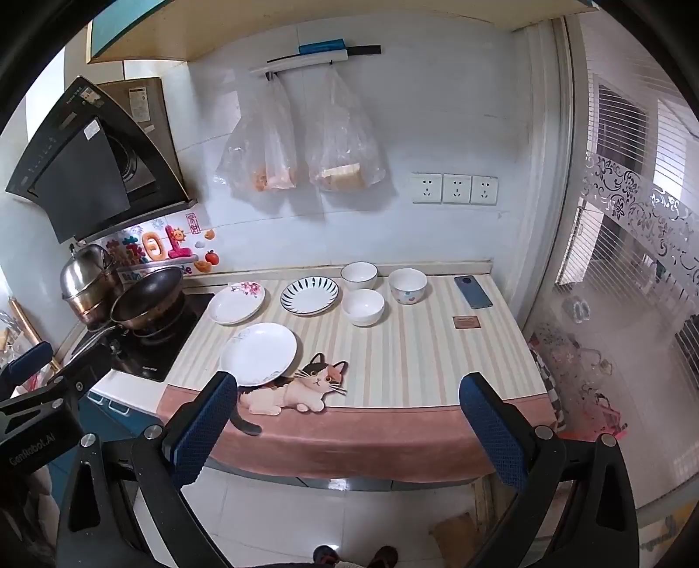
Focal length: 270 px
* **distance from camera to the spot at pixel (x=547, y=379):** 60 cm
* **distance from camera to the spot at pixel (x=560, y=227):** 53 cm
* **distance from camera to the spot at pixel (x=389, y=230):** 80 cm
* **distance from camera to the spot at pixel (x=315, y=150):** 61 cm
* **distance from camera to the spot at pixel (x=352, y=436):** 48 cm
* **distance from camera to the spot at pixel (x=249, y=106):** 57 cm
